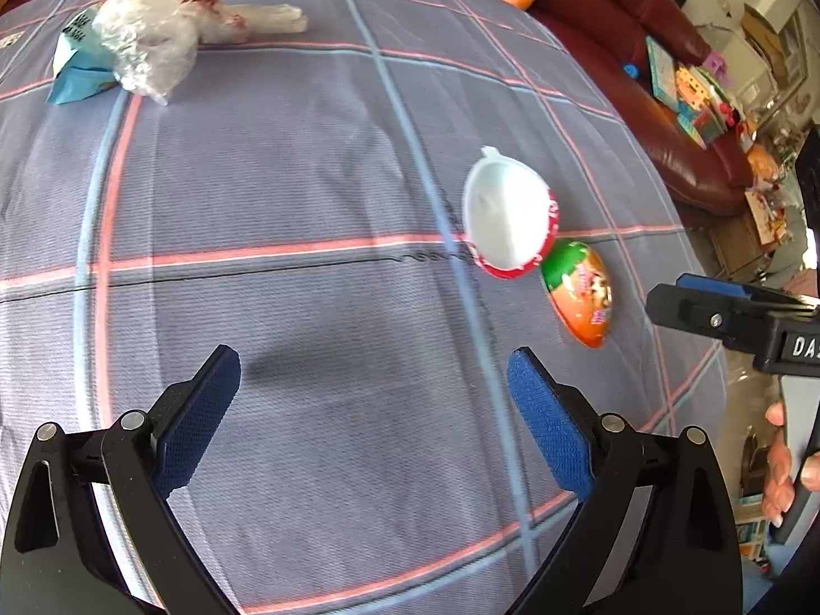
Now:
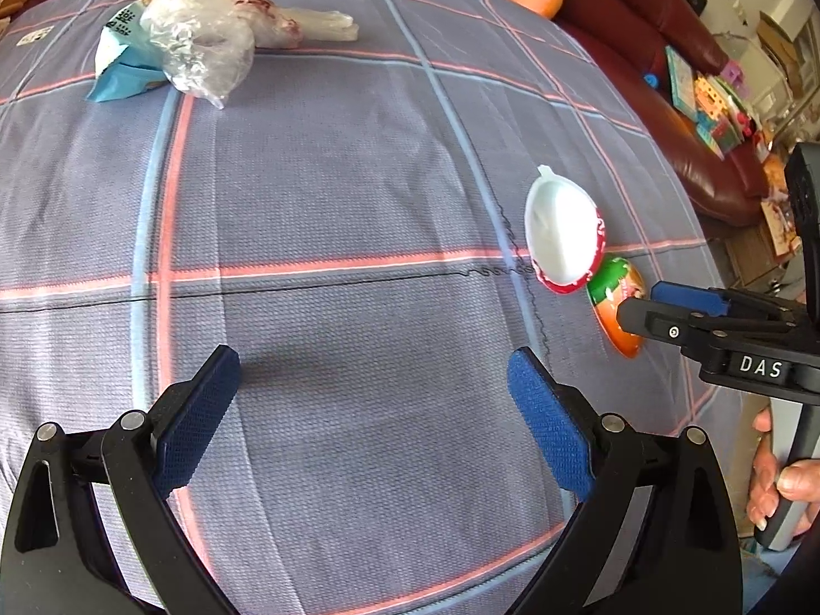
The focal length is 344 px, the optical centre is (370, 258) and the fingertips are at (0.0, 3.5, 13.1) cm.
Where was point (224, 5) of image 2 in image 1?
[169, 6]
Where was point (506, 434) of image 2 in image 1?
[444, 427]
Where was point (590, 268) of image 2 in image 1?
[540, 252]
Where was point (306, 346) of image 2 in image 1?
[229, 332]
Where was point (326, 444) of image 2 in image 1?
[248, 430]
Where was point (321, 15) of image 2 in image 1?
[269, 9]
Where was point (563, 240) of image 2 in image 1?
[511, 224]
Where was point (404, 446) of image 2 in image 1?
[327, 436]
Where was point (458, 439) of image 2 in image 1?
[387, 431]
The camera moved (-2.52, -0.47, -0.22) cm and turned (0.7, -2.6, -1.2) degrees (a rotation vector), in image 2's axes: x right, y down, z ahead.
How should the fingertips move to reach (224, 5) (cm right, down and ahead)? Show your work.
Match in image 1: (169, 6)
Lens distortion: too large to triangulate
Depth by eye ≈ 14.4 cm
Right of the camera ≈ -8.3 cm
Down from the camera ≈ -14.4 cm
From the fingertips = (right, down, depth) − fingertips = (-8.3, -14.4, 14.4) − (0.0, 3.5, 13.1) = (-8.3, -17.9, 1.3) cm
Between the fingers? no
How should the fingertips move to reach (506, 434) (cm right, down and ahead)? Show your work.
Match in image 1: (444, 427)
Lens distortion: too large to triangulate
Depth by eye ≈ 12.9 cm
Right of the camera ≈ 6.0 cm
Down from the camera ≈ 7.8 cm
From the fingertips = (right, down, depth) − fingertips = (6.0, 7.8, 12.9) − (0.0, 3.5, 13.1) = (6.0, 4.3, -0.2) cm
Between the fingers? no
